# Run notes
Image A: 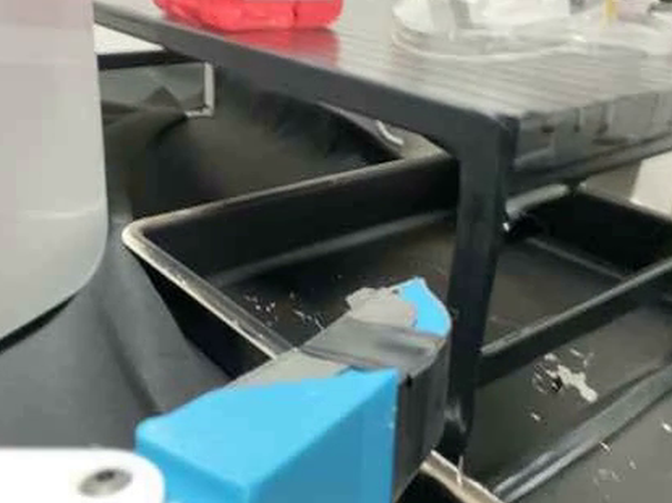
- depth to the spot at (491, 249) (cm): 19.8
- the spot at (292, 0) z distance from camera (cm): 30.7
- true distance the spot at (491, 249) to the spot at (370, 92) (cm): 6.3
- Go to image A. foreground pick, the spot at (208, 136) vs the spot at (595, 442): spot at (595, 442)
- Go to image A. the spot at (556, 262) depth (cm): 45.0
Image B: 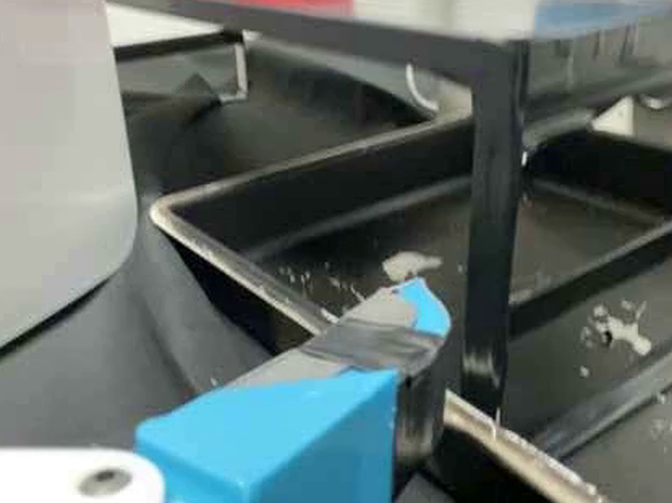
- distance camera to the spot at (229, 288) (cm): 30.4
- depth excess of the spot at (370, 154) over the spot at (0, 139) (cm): 13.0
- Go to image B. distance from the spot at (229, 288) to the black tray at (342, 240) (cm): 11.5
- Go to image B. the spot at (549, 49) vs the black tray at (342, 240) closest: spot at (549, 49)
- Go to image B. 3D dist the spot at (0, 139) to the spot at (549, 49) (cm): 21.9
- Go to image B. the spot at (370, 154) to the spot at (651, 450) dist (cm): 22.3
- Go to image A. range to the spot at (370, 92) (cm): 22.1
